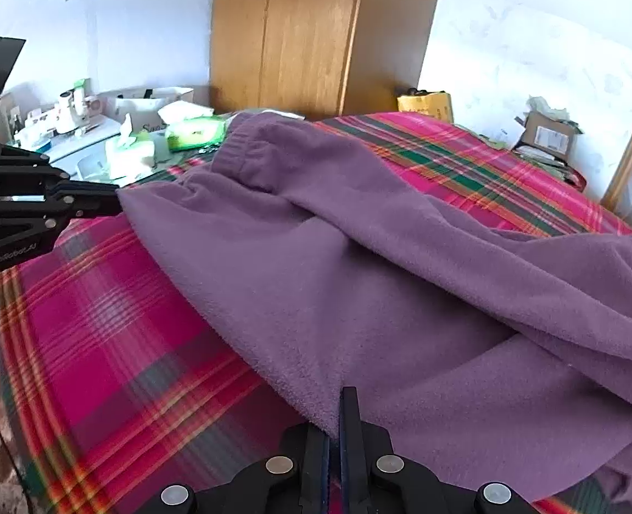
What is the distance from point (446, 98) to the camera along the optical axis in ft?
4.270

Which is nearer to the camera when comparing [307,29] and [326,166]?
[326,166]

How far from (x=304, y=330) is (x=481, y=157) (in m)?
0.471

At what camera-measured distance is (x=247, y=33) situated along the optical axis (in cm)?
119.6

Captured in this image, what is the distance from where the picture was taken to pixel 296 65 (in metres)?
1.131

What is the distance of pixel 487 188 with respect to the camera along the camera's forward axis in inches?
14.95

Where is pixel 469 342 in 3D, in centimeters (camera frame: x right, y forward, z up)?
(7.5, 14.9, -4.0)

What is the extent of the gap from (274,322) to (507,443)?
0.376 ft

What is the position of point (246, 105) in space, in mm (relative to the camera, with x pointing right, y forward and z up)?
(-314, 1397, 688)

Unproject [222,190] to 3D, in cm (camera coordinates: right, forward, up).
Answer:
(-6.8, 23.6, 4.9)

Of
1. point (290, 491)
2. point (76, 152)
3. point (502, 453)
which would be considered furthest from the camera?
point (76, 152)

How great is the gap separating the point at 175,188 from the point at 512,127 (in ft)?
4.208

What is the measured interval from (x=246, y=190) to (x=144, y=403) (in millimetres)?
157

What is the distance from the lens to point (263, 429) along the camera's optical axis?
0.461 feet

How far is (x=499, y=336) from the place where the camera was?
150 millimetres

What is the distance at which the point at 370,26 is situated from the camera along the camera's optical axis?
974 mm

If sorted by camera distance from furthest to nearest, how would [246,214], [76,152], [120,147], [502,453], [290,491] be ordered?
[76,152] → [120,147] → [246,214] → [502,453] → [290,491]

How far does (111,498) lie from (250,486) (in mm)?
101

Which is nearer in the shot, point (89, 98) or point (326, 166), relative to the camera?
point (326, 166)

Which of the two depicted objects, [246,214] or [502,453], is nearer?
[502,453]

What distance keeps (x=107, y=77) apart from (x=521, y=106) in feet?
5.746

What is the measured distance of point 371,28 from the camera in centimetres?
98.2

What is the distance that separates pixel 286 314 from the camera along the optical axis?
0.148 metres
